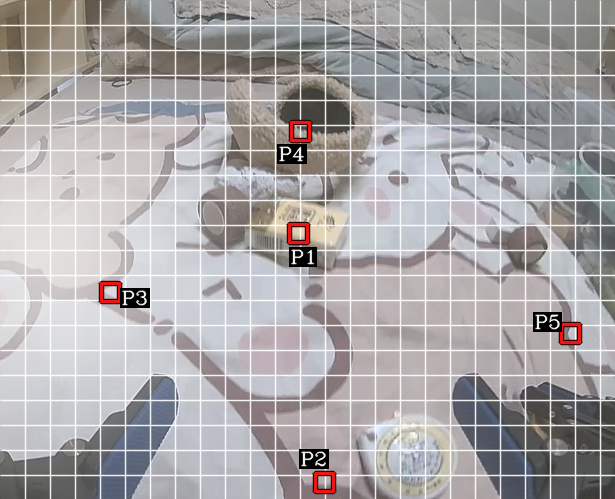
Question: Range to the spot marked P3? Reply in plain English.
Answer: The spot marked P3 appears at a camera distance of 8.3 inches.

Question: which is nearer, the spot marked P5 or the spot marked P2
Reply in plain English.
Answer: Of the spot marked P5 and the spot marked P2, the lower depth value goes to the spot marked P2.

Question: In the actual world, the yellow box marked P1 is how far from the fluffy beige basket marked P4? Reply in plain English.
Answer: Taking depth into account, the yellow box marked P1 and the fluffy beige basket marked P4 are 3.8 inches apart.

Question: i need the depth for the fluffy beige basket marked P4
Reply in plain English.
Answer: Seen from the camera, the fluffy beige basket marked P4 lies at a depth of 10.9 inches.

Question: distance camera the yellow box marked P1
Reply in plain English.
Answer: The yellow box marked P1 has a depth from the camera of 9.7 inches.

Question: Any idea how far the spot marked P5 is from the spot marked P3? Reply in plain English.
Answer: The real-world distance between the spot marked P5 and the spot marked P3 is approximately 15.8 inches.

